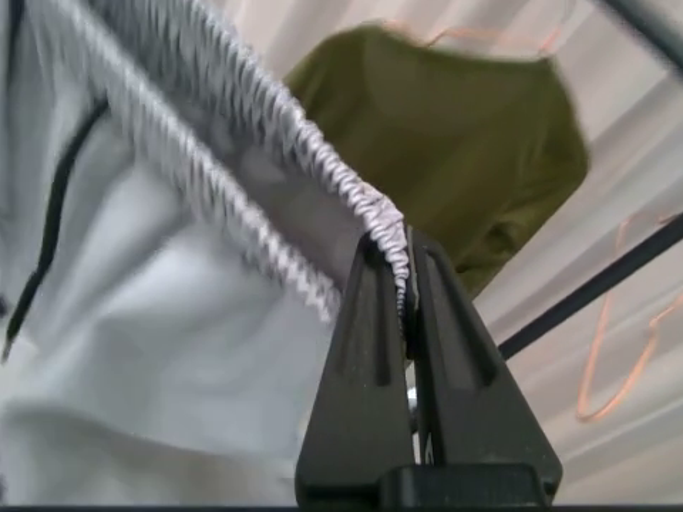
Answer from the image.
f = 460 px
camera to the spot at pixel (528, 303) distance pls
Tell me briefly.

Estimated at 1199 mm.

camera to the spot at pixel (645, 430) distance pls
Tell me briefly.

Estimated at 1106 mm.

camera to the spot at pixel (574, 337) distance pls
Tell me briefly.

Estimated at 1160 mm.

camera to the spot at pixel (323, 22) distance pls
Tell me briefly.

Estimated at 1304 mm.

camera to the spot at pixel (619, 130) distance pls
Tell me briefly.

Estimated at 968 mm.

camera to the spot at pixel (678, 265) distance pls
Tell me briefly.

Estimated at 979 mm.

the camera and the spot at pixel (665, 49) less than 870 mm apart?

Yes

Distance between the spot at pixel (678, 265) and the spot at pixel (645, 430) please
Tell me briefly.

Best guess: 434 mm.

